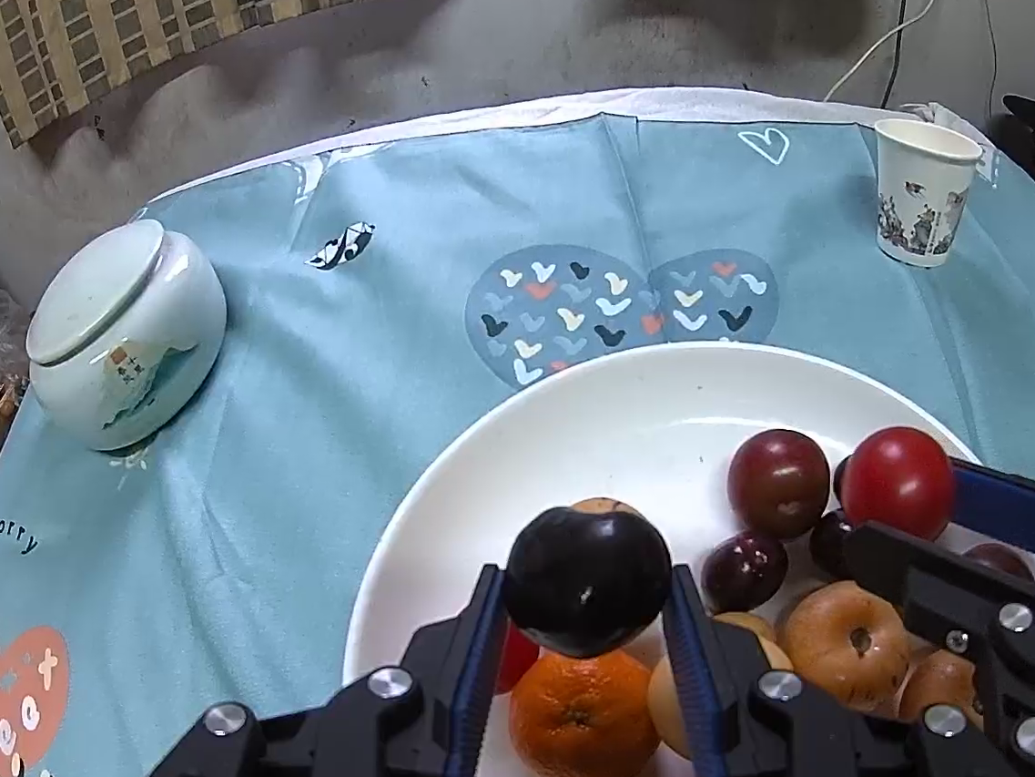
If the orange at (583, 720) were knocked directly away from the lidded jar, would it slide toward the left or right edge of the picture?
right
Suppose someone rolled the paper cup directly at the lidded jar. Would it head toward the right or left of the photo?
left
In a pixel editor, which arrow, right or left, would you hold to drag a marker placed on the paper cup over to the orange at (583, 720)?
left
If your eyes travel down the frame, which of the orange at (583, 720) or the dark plum is the final one they meet?
the orange
Suppose a depth sensor's output is colored so far things are bright and near things are dark. Which of the dark plum or the paper cup shows up brighter?
the paper cup
With only the camera's flash as light, would the dark plum receive more flash light than the lidded jar?
yes
